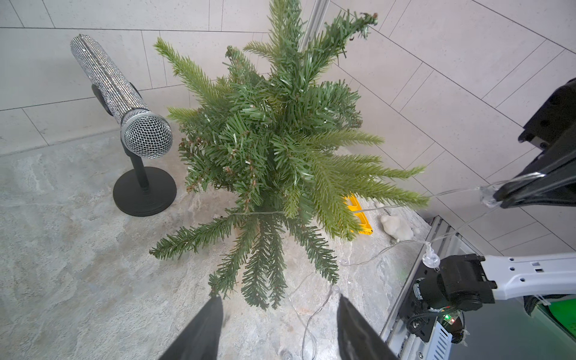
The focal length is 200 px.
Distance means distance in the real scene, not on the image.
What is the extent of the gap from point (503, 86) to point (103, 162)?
928 mm

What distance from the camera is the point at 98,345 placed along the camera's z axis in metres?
0.283

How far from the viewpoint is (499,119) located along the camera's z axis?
501 millimetres

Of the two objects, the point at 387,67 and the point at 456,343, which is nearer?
the point at 456,343

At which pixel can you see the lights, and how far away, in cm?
(432, 258), 52.8 cm

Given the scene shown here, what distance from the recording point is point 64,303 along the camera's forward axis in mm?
297

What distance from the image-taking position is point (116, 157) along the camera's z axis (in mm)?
453

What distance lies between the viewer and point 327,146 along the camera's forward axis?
0.218m

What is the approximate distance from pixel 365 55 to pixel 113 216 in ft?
2.608

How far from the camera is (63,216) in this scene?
35.9cm

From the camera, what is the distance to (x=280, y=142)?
207mm

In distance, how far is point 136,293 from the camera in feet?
1.077

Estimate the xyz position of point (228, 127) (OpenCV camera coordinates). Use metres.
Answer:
(-0.048, -0.052, 0.185)

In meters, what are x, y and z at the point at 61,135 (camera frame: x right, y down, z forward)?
(-0.487, -0.110, 0.447)

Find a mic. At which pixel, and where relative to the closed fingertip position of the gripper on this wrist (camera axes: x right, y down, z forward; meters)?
(146, 135), offset (-0.149, -0.105, 0.128)

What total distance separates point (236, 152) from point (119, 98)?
172mm

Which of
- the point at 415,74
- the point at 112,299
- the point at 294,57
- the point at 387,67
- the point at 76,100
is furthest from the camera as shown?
the point at 387,67

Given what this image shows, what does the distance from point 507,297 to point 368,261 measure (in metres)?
0.232

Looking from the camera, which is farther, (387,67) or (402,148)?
(402,148)
